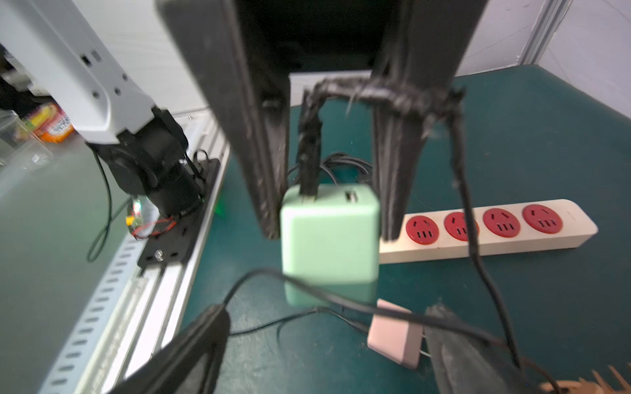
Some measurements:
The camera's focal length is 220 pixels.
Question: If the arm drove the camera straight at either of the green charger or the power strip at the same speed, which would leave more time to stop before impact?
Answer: The power strip

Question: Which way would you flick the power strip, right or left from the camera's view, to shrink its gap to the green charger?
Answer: Left

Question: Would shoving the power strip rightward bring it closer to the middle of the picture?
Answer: No

